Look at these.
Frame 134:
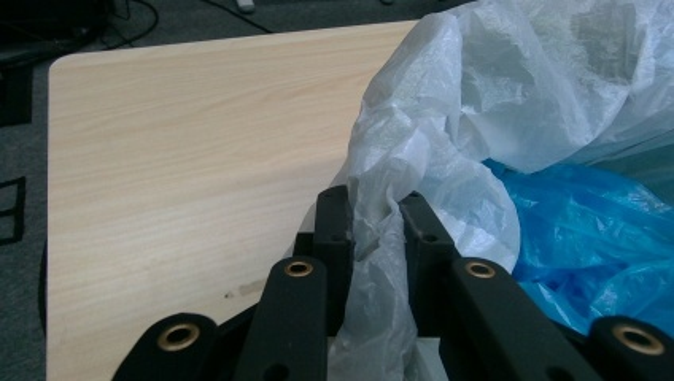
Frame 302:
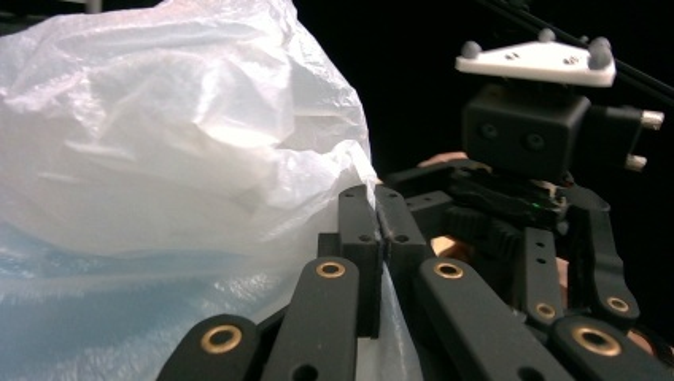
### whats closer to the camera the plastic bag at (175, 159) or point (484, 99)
the plastic bag at (175, 159)

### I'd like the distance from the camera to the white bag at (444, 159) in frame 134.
11.7 centimetres

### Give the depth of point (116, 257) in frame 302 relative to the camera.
13.0 centimetres

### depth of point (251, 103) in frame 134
38.5 centimetres

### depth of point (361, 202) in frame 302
10.0 centimetres

